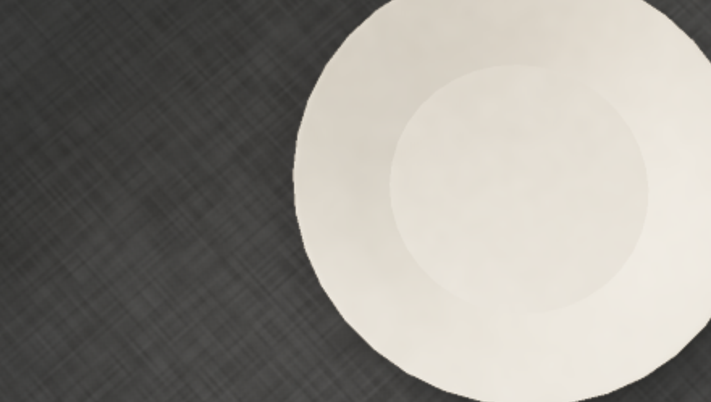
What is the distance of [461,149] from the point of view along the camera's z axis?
2.977ft

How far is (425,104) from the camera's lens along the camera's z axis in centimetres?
91.3

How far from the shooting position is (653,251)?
2.927 feet

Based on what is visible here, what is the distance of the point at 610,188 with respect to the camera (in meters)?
0.904

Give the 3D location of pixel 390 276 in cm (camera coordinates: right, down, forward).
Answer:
(1.7, 3.8, 88.4)

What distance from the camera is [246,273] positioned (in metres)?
0.893

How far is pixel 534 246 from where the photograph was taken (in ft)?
2.936

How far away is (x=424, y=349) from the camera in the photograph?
0.867 m

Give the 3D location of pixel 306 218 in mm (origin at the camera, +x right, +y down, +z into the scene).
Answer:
(-25, 9, 879)

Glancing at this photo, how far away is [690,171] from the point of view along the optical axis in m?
0.899

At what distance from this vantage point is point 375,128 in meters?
0.905

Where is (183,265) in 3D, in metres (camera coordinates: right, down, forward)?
(-0.087, 0.033, 0.893)
